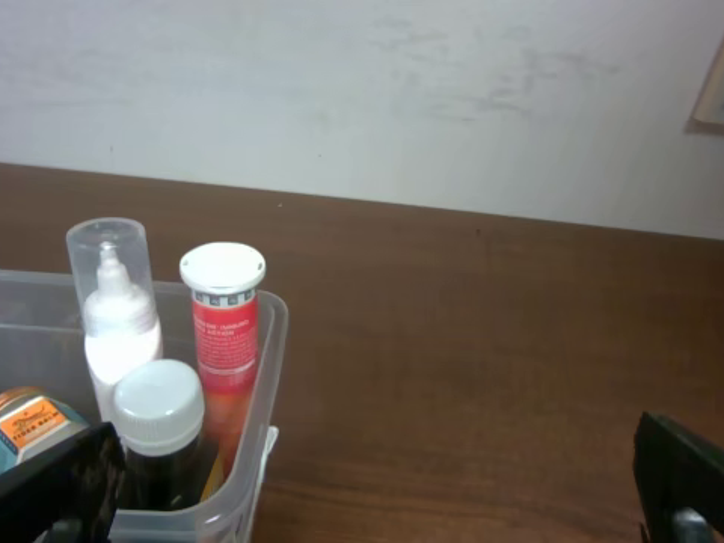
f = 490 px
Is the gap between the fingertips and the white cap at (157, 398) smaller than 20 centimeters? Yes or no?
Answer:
Yes
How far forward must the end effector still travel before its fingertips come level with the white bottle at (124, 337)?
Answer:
Around 10.2 centimeters
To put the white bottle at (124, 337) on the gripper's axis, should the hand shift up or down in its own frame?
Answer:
Down
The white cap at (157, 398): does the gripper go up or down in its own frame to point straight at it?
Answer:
Down
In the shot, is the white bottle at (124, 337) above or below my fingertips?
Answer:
Above
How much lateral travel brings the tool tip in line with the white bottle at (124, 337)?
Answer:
Left by 9.9 centimeters
